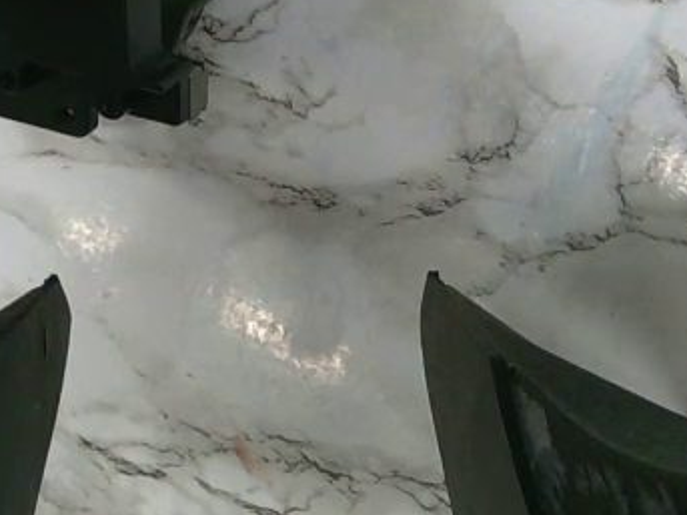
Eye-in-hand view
Pixel x=255, y=153 closer than 0.13 m to the lens? Reply YES or NO.
Answer:
NO
Pixel x=607, y=303 closer than 0.42 m to the lens? Reply YES or NO.
Answer:
YES
Pixel x=61, y=143 closer than 0.1 m to the lens? Reply YES or NO.
Answer:
NO
